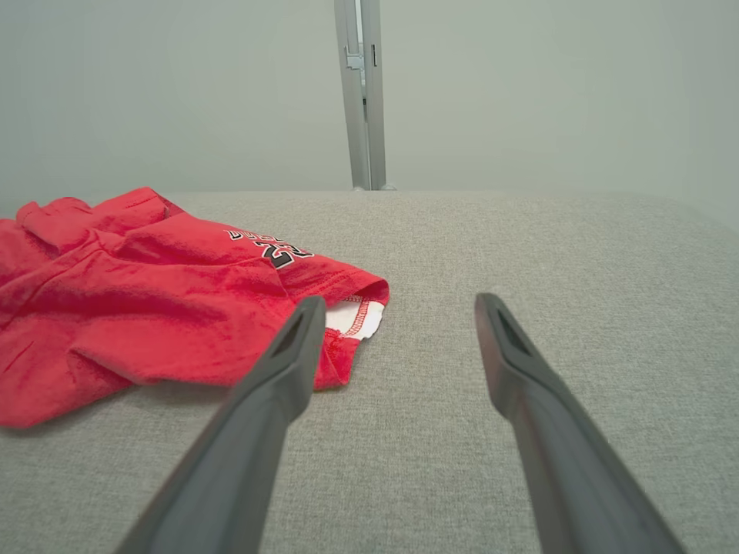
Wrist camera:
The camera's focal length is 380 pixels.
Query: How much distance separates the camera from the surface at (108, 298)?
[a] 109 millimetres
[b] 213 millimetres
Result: [b]
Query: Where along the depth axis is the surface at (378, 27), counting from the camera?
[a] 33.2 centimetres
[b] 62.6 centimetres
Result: [b]
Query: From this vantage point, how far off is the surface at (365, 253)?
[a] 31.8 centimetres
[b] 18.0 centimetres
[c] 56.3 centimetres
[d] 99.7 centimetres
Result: [a]
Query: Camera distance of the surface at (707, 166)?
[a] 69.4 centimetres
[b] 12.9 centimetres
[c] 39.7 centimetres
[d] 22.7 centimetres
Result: [a]
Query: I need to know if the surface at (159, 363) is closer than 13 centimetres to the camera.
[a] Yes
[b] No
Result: [b]
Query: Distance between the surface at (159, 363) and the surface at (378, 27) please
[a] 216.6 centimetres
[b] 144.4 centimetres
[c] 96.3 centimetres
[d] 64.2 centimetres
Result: [d]
